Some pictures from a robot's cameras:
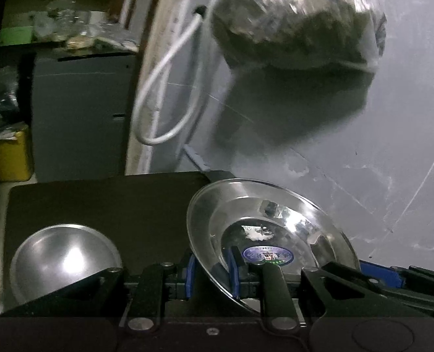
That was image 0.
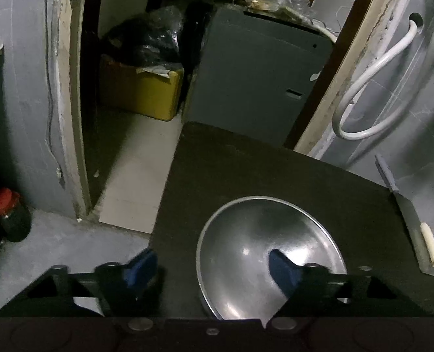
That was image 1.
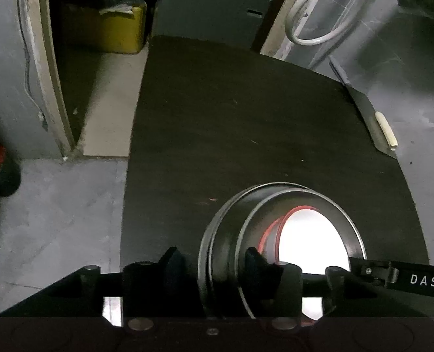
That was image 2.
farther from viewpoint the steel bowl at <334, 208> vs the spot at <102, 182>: The spot at <102, 182>
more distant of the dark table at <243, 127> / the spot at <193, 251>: The dark table at <243, 127>
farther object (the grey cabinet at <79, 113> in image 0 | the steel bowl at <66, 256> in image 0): The grey cabinet
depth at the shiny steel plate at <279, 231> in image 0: 22 centimeters
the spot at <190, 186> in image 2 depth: 24 centimeters
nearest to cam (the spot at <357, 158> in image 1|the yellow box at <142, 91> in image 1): The spot at <357, 158> in image 1
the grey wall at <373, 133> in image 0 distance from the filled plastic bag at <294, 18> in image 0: 20 centimeters
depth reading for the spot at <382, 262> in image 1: 27 centimeters
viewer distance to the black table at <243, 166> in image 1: 31 centimeters
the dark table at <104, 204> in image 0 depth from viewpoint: 37 centimeters
